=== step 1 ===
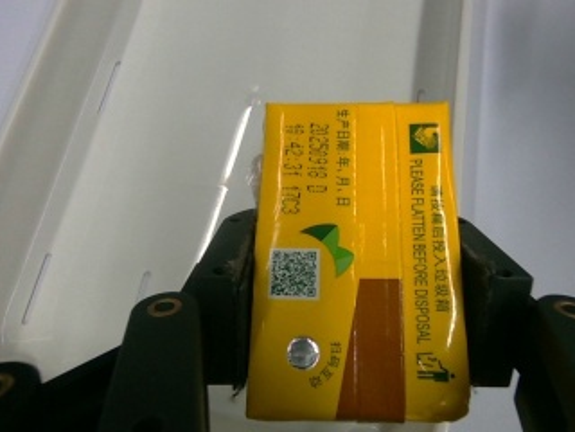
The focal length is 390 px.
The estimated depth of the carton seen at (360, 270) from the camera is 7 centimetres.
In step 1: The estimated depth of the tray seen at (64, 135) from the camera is 21 centimetres.
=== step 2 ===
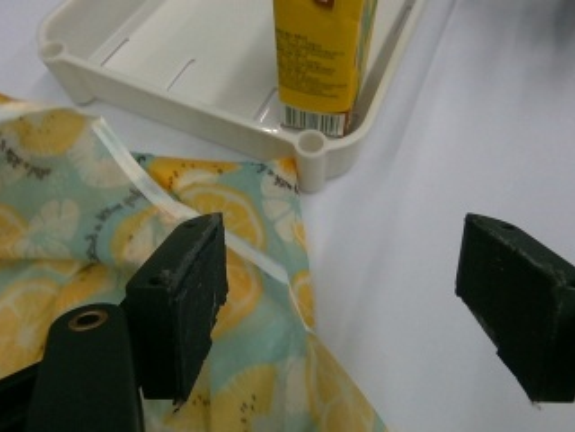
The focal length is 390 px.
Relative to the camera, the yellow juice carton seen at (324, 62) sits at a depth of 18 centimetres.
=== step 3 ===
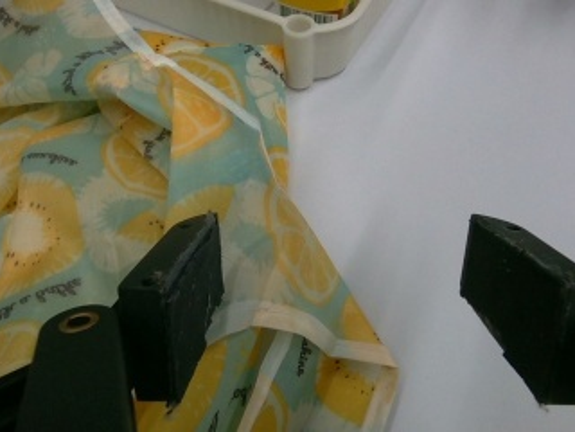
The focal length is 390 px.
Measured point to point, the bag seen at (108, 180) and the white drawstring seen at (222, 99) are 5 centimetres apart.
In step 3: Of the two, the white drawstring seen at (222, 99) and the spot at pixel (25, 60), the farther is the spot at pixel (25, 60).
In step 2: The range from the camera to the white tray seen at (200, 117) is 22 centimetres.
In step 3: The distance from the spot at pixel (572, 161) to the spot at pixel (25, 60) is 27 centimetres.
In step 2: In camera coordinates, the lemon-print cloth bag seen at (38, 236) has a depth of 17 centimetres.
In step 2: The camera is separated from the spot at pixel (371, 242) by 21 centimetres.
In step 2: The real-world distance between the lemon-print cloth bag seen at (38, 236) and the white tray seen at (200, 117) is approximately 10 centimetres.
